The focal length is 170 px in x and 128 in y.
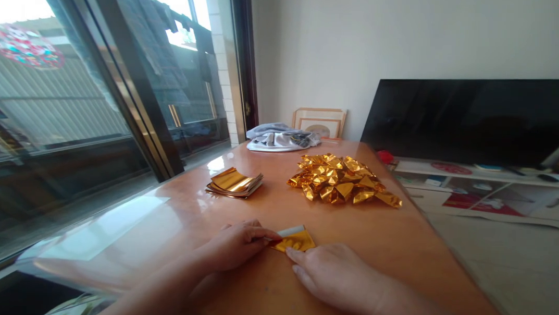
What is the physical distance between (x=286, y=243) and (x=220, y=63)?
1.589 metres

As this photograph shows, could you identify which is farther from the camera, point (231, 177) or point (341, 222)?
point (231, 177)

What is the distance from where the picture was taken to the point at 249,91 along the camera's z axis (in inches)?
53.82

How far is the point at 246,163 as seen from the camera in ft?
5.570

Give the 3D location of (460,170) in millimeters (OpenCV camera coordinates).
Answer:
(1457, 143, 1276)

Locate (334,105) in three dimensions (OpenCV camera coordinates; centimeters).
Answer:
(58.1, -71.4, 175.7)

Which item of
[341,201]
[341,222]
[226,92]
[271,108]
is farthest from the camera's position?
[271,108]

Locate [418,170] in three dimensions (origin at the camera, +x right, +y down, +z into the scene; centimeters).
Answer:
(104.4, 13.2, 119.9)

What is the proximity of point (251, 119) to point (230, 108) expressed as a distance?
0.228 metres

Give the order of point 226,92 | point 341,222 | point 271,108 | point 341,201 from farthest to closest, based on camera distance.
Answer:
point 271,108 → point 226,92 → point 341,201 → point 341,222

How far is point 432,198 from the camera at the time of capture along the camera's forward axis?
4.348 feet

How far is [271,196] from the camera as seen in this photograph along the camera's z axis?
1.664ft

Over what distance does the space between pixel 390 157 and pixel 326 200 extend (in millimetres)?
1168

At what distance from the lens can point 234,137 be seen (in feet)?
5.507

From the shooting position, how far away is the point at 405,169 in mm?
1209

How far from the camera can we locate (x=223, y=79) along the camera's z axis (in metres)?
1.396

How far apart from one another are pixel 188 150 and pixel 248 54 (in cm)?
222.3

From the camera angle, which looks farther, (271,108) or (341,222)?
(271,108)

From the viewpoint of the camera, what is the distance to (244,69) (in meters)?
1.272

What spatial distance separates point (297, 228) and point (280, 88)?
1582mm

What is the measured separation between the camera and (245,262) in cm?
26.9

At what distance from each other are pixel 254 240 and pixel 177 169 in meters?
0.768
